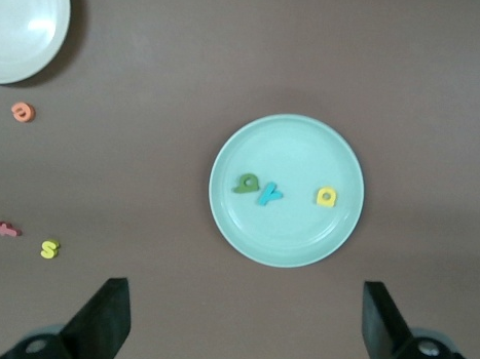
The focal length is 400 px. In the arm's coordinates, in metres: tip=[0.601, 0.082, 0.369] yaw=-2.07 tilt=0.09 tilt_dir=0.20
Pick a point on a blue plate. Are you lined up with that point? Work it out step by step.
Blue plate: pixel (292, 154)
Spot straight below the gripper: (281, 176)
Gap right in the image ≈ 0.015 m
Gap up in the image ≈ 0.030 m
Image right, in the arm's axes = (cos(yaw), sin(yaw)) = (cos(-2.07), sin(-2.07)) = (-0.479, -0.878)
Image up, in the arm's axes = (-sin(yaw), cos(yaw)) = (0.878, -0.479)
Move = gap right × image right + gap up × image up = 0.015 × (-0.479, -0.878) + 0.030 × (0.878, -0.479) = (0.019, -0.028) m
Target = tip + move = (0.601, 0.082) + (0.019, -0.028) = (0.620, 0.054) m
Distance to move = √(0.019² + (-0.028)²) = 0.034 m
Lined up (within 0.02 m)? 0.034 ≥ 0.02, so no
